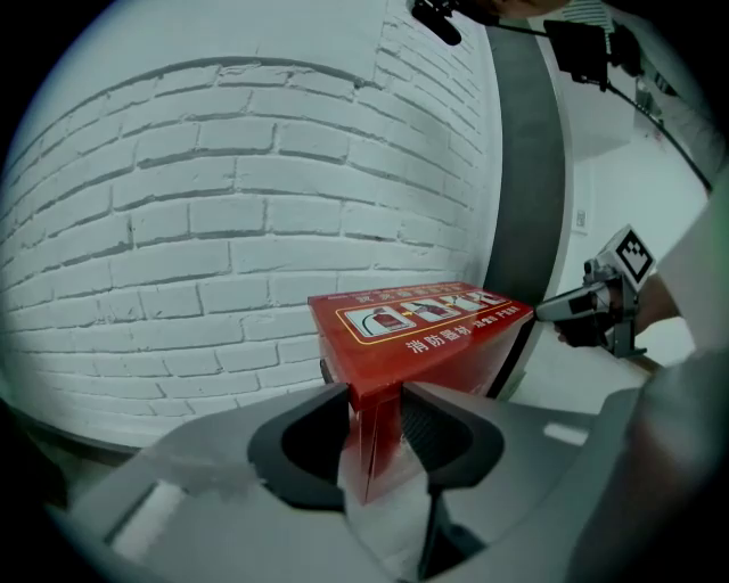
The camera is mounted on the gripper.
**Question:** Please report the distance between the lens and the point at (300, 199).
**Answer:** Close to 23.4cm.

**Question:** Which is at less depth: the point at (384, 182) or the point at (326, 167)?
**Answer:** the point at (326, 167)

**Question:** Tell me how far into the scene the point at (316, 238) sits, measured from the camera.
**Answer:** I'd say 26.7cm.

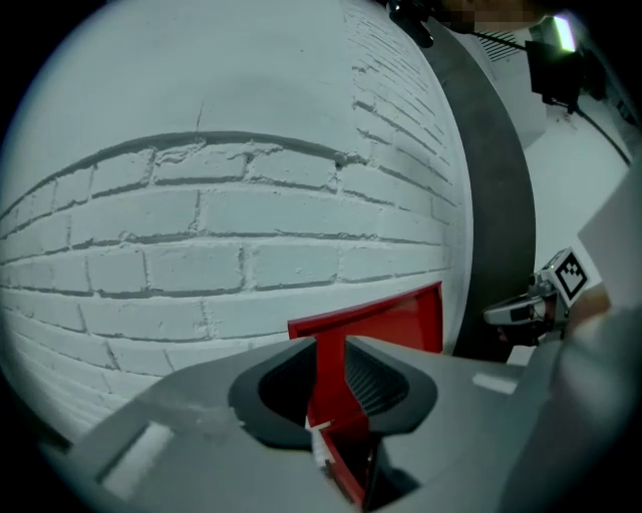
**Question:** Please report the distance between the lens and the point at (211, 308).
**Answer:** Close to 15.3cm.

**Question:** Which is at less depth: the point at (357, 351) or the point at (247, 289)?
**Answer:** the point at (357, 351)

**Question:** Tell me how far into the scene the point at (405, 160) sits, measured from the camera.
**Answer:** I'd say 26.3cm.

